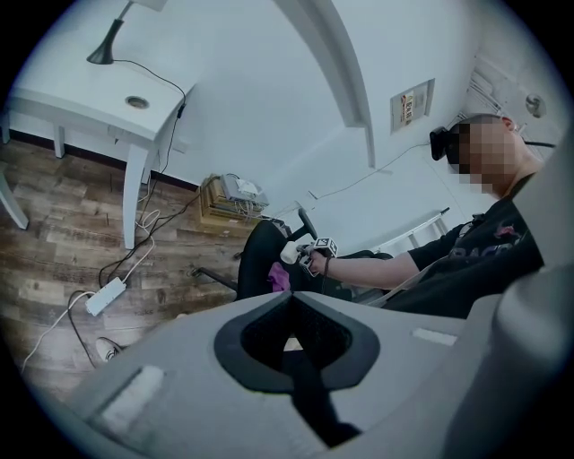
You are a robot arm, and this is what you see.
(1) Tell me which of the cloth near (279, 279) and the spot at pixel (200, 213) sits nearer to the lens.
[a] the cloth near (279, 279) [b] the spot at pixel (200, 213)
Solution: [a] the cloth near (279, 279)
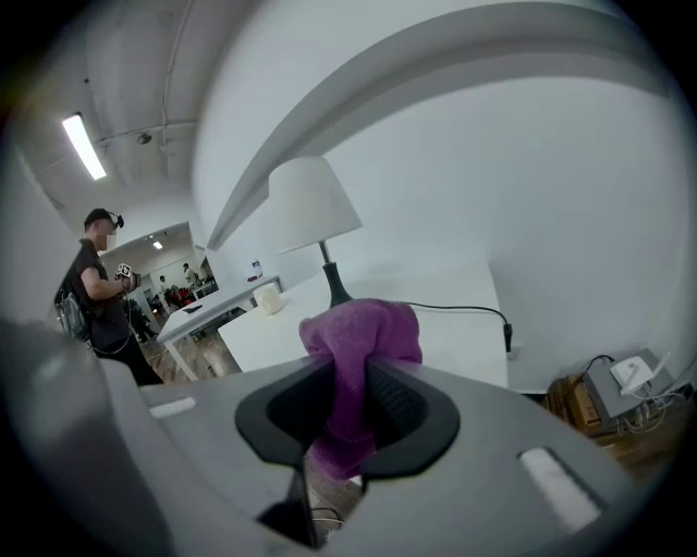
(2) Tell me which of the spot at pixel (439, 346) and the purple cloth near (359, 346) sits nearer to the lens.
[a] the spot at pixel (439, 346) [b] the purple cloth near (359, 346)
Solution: [b] the purple cloth near (359, 346)
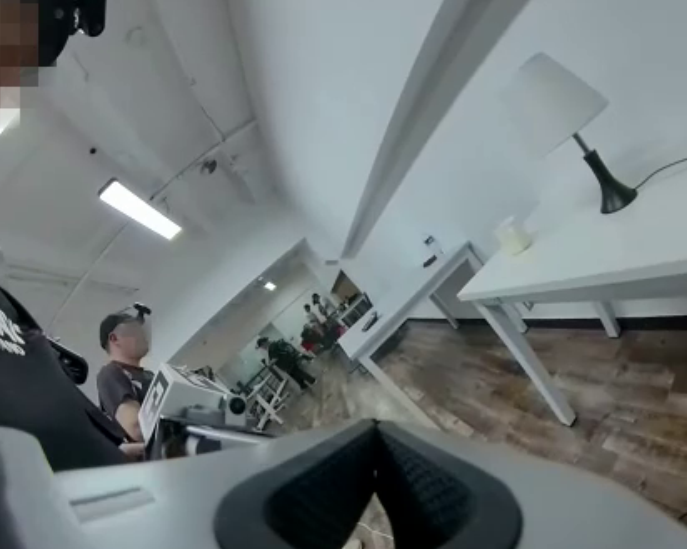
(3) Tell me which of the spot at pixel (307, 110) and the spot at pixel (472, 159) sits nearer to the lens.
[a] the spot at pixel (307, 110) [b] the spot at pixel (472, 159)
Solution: [b] the spot at pixel (472, 159)
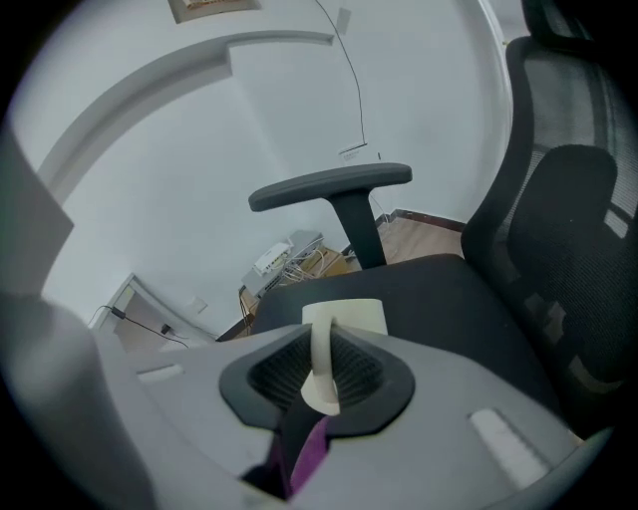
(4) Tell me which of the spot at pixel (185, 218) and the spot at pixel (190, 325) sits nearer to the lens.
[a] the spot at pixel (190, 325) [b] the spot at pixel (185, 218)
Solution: [b] the spot at pixel (185, 218)
